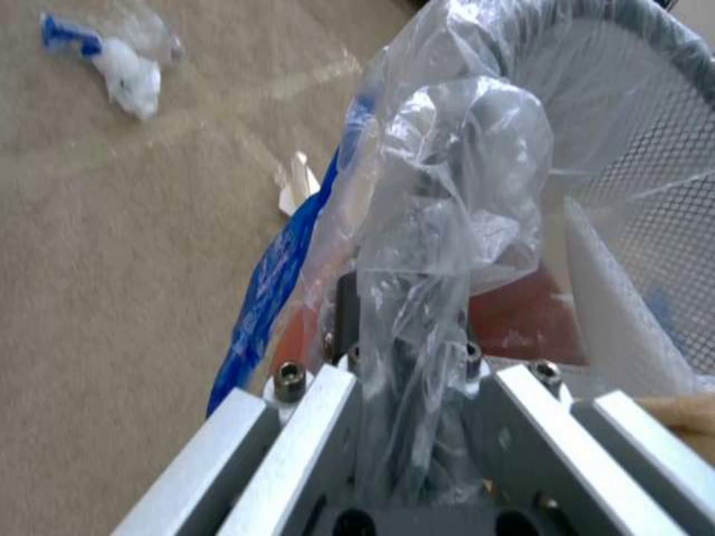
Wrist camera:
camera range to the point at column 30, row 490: 29.6 cm
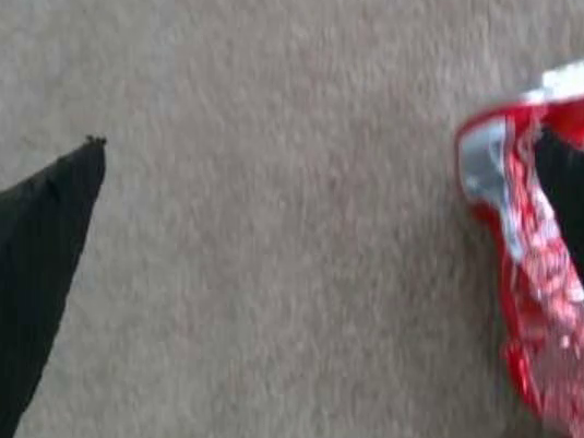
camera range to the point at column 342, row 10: 22.5 cm
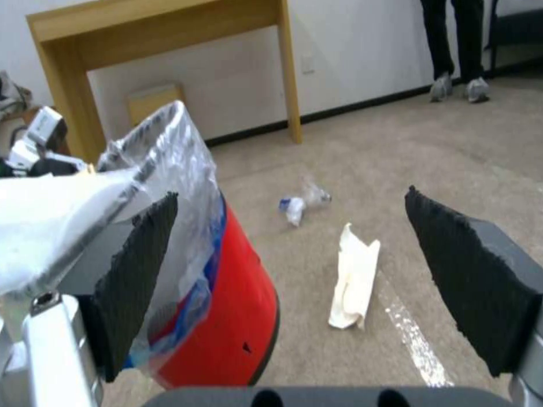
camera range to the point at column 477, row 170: 103.7 cm
